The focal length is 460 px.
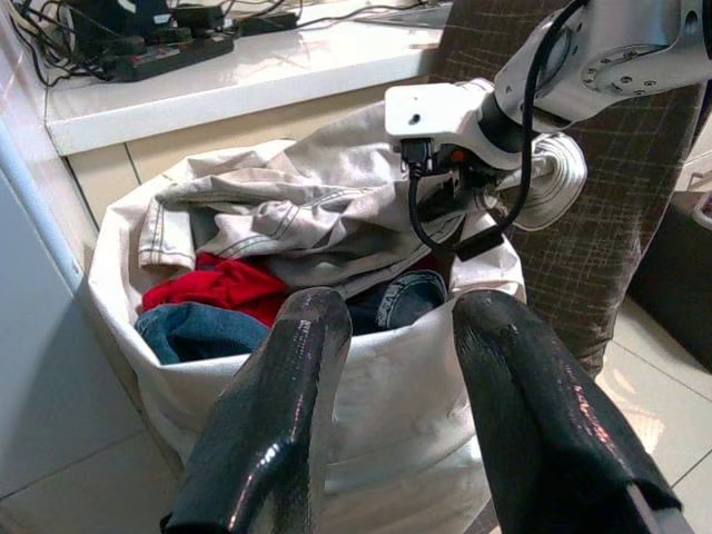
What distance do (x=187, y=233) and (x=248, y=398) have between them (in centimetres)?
38.6

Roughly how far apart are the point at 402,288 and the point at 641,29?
204 mm

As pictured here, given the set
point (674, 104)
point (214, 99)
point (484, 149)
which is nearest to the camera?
point (484, 149)

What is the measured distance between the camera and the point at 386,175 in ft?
1.439

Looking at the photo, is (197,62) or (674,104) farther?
(197,62)

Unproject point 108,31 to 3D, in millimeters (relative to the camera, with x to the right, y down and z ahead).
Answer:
(-424, -396, 739)

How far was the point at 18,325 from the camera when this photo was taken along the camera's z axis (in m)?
0.307

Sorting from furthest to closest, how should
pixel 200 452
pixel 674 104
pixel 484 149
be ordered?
pixel 674 104 → pixel 484 149 → pixel 200 452

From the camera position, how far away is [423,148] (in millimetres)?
322

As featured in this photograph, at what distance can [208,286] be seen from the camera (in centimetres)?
36.9

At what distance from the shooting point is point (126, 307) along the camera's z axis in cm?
31.1

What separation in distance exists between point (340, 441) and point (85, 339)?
0.216m

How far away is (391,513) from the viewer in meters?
0.332

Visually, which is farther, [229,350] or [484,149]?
[484,149]

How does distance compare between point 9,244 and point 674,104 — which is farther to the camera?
point 674,104

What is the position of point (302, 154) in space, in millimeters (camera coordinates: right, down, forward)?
(-67, -126, 492)

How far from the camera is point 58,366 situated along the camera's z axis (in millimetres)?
337

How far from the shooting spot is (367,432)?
0.269 meters

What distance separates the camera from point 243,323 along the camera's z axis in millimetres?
272

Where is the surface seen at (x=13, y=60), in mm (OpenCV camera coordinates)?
(-310, -186, 395)

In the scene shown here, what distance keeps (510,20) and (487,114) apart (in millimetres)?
333

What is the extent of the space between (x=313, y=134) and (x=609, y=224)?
327 millimetres

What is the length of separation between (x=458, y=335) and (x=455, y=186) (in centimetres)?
28.4
